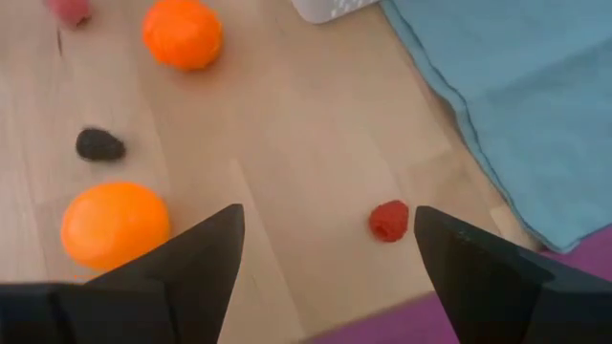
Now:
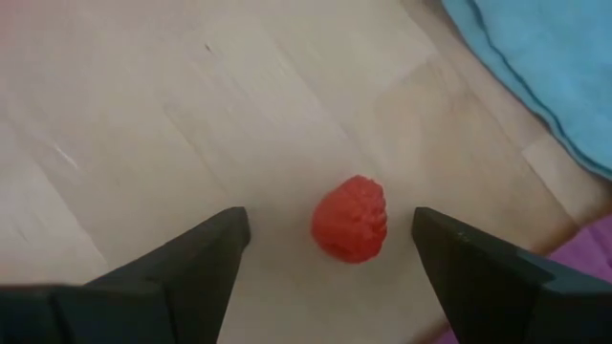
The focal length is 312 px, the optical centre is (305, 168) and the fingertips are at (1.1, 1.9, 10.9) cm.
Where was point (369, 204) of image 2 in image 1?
[400, 213]
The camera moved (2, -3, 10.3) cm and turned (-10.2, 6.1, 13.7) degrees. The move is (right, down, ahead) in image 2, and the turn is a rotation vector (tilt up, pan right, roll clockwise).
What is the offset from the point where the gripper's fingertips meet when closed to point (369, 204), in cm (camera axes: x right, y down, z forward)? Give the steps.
In image 1: (400, 213)
Lens distortion: small
Corrected for the turn = (400, 213) rotated by (10.2, -6.1, -13.7) degrees = (366, 138)
Parallax in y = 138 − 204 = -66 px
Pixels from centre = 138 − 168 = -30 px
Depth = (focal length × move down − pixels from centre × move ahead) / parallax = (312 × (-3) − (-30) × 10.3) / (-66) = (-936 − (-309)) / (-66) = -627 / (-66) = 9.5 cm
Right of the camera = (x − centre x) × depth / focal length = (369 − 305) × 9.5 / 312 = 1.9 cm
Down from the camera = (y − centre y) × depth / focal length = (204 − 168) × 9.5 / 312 = 1.1 cm
Offset = (right, down, depth) − fingertips = (1.9, 1.1, 9.5) − (1.1, 1.9, 10.9) = (0.8, -0.8, -1.4) cm
Would the fingertips close on that exact spot? maybe
